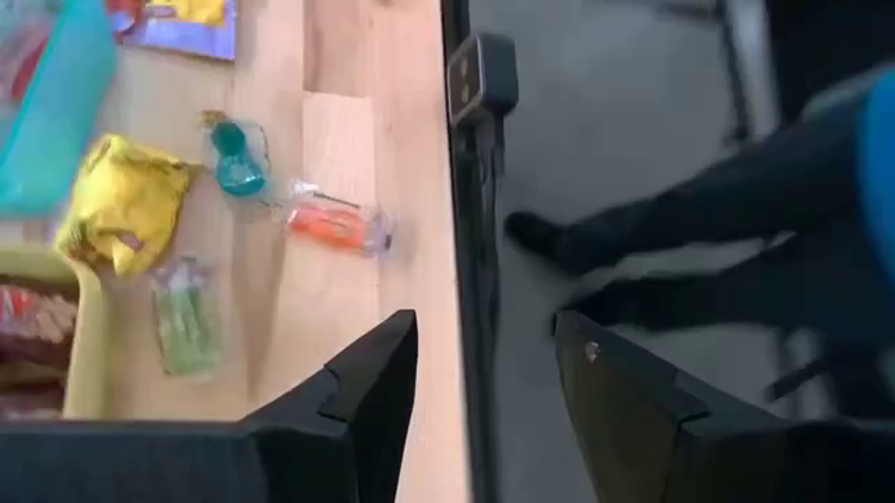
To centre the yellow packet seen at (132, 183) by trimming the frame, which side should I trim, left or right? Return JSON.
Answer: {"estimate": "right"}
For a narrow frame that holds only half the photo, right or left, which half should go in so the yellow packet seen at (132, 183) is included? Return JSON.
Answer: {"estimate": "left"}
